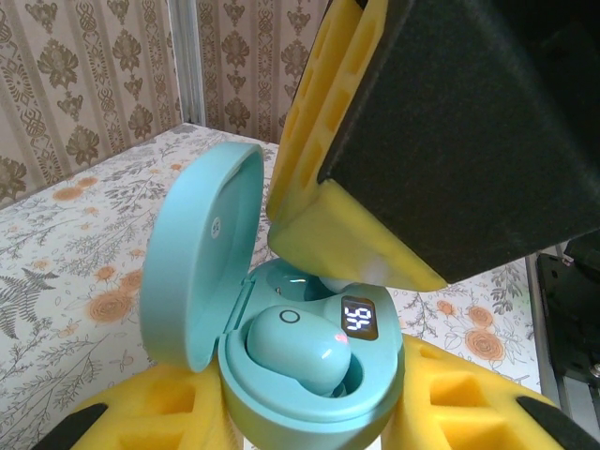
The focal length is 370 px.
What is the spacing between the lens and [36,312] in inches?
14.82

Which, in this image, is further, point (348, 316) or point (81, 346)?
point (81, 346)

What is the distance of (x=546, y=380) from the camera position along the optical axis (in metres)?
0.354

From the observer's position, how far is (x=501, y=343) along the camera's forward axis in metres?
0.386

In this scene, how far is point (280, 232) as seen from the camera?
81 millimetres

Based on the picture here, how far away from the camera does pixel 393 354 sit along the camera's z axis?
0.075m

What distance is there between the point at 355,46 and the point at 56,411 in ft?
1.199

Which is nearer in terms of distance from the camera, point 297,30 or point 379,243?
point 379,243

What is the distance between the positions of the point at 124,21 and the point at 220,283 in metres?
0.750

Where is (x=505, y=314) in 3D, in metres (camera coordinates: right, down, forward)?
(0.235, 0.103, 0.420)

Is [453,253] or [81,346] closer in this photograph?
[453,253]

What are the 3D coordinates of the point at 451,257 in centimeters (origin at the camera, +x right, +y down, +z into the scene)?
(2.8, 0.6, 7.0)

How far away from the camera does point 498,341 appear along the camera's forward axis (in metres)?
0.387

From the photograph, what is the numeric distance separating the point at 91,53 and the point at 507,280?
29.12 inches

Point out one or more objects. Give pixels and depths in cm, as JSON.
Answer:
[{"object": "charging case", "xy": [309, 412], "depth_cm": 6.1}, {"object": "display", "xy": [359, 317], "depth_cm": 8.5}]

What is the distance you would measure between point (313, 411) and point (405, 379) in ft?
0.062

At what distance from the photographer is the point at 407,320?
1.324 ft

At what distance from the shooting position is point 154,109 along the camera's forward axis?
30.77 inches
